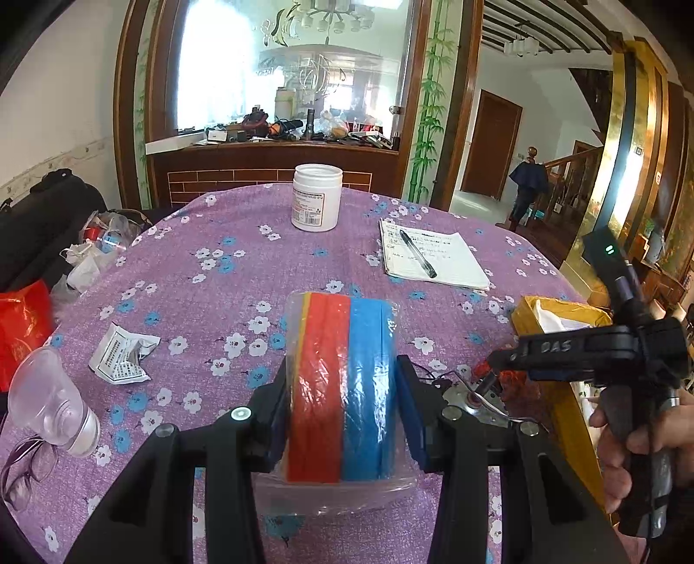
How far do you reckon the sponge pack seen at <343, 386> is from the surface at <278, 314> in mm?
Roughly 199 millimeters.
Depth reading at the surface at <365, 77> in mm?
Roughly 920 millimeters.
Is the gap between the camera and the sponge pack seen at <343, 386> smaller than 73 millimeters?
No.
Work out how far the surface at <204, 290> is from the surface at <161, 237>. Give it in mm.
Roughly 180 millimeters.
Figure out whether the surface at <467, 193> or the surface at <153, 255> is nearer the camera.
The surface at <153, 255>.
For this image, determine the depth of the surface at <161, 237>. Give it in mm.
Roughly 366 millimeters.
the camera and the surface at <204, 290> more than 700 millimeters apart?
No.
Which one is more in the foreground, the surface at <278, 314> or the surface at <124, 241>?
The surface at <278, 314>.
